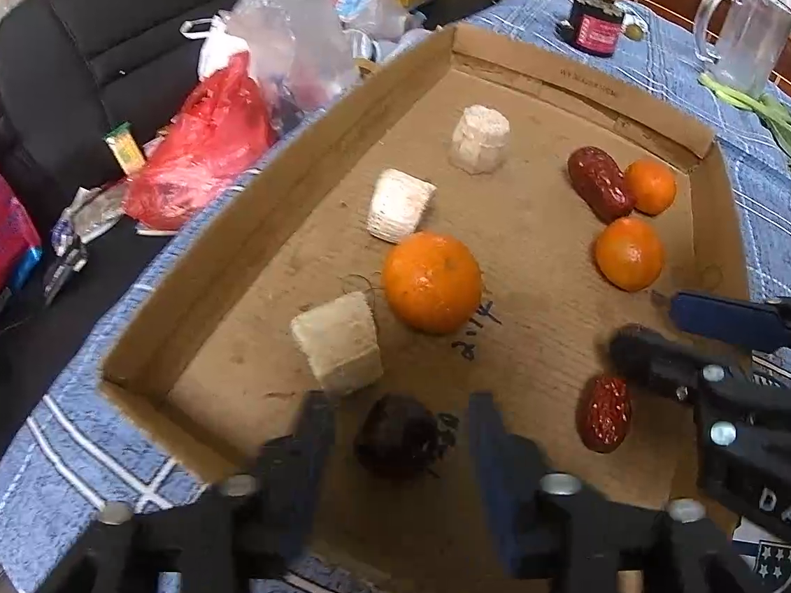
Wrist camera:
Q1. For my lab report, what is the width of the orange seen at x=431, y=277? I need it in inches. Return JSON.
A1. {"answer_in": 1.3}

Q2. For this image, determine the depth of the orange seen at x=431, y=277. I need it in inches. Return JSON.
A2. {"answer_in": 5.5}

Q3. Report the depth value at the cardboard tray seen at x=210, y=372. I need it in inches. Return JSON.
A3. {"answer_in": 5.8}

